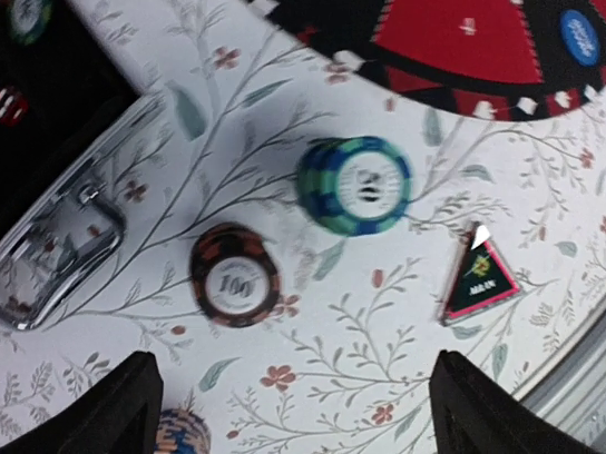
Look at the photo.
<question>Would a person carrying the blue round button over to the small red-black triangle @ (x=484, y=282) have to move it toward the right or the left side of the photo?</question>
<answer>left</answer>
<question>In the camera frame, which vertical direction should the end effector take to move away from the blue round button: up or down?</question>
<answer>down</answer>
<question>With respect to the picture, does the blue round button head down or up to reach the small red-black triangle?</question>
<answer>down</answer>
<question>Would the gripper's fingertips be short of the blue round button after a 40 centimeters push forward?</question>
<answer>no</answer>
